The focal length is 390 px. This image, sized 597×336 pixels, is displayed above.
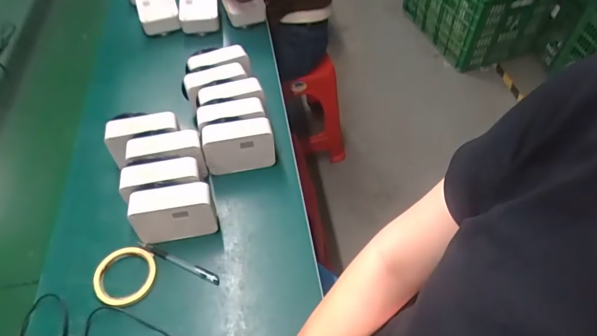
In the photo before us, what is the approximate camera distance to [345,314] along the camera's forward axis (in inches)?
16.43

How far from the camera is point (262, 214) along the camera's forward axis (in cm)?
71.8

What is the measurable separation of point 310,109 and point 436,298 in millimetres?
1296

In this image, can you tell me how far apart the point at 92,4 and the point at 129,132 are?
620 millimetres

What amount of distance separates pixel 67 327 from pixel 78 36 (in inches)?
30.44

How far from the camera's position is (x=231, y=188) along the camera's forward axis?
74.5cm

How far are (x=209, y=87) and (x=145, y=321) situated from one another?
426 mm

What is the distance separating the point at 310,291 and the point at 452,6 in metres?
1.697

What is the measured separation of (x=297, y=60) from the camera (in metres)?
1.373

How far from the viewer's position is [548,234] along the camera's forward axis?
0.700ft

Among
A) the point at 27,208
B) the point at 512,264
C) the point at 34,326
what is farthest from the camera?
the point at 27,208

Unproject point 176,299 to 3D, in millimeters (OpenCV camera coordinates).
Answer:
(-190, 204, 614)

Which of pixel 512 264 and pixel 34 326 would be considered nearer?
pixel 512 264

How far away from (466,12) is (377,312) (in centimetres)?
178.3

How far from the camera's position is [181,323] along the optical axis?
1.952 feet

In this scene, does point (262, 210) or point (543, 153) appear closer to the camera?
point (543, 153)

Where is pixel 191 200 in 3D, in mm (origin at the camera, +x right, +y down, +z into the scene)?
(-166, 50, 607)

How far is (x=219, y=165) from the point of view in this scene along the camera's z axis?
0.733 meters

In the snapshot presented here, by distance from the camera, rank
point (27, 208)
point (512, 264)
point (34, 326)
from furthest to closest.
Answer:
point (27, 208) > point (34, 326) > point (512, 264)

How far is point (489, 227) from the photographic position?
24.9 cm

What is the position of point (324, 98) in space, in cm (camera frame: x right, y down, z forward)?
(10.2, -27.3, 152.3)

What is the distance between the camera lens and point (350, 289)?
0.418 m

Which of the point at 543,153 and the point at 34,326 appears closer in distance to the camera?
the point at 543,153
